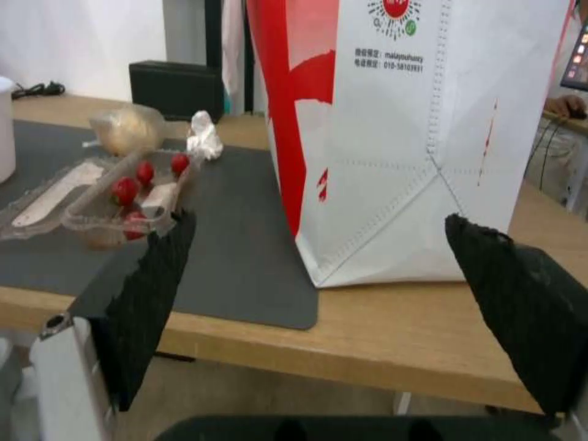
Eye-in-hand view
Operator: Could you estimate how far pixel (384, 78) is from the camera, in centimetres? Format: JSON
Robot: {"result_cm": 24.9}
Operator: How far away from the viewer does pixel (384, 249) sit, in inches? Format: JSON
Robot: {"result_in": 11.3}
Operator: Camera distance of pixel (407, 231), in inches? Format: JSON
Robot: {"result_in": 11.1}
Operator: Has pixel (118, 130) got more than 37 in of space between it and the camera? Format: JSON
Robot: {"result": false}
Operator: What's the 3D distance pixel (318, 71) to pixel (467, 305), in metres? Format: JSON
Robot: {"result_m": 0.217}
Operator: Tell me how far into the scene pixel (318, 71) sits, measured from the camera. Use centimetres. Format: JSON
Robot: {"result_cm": 25.2}
